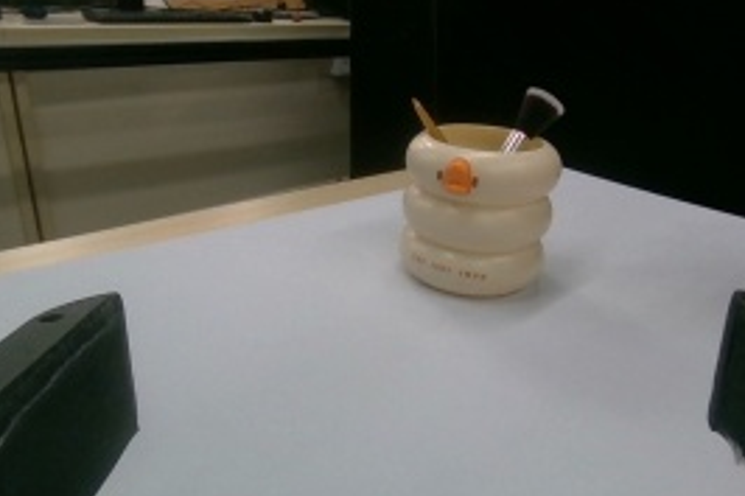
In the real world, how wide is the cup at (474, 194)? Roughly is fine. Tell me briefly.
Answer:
It's about 10 cm across.
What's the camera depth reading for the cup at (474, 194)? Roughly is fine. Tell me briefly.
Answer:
About 37 cm from the camera.
